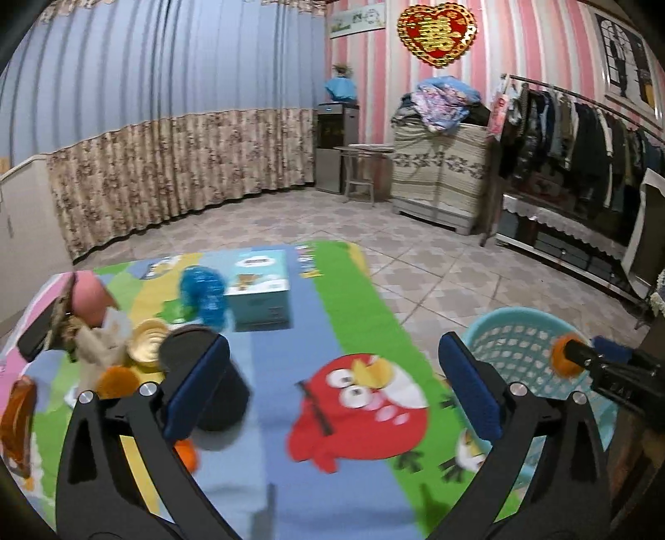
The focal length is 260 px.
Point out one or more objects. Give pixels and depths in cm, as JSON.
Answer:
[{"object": "cartoon-print cloth", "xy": [290, 341], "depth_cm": 27.2}]

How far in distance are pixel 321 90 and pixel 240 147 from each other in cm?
123.0

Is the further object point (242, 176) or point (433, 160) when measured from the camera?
point (242, 176)

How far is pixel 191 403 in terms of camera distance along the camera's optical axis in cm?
6.8

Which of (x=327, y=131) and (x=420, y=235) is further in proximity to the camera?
(x=327, y=131)

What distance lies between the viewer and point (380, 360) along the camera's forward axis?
0.249 m

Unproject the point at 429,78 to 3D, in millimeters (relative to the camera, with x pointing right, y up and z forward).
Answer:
(929, 1778, 1846)

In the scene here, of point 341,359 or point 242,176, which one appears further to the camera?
point 242,176

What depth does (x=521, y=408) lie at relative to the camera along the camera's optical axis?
51 mm

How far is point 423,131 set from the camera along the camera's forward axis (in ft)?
5.615

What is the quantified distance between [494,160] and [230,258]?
2088 mm

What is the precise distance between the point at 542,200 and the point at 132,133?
3.328 meters

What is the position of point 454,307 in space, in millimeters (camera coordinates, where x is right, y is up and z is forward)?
(562, -197, 1081)

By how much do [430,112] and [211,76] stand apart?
1.943m

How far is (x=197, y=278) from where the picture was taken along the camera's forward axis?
0.291 meters

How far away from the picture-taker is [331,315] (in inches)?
12.23

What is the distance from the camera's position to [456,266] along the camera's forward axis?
1.413 meters

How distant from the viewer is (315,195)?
2.695 meters
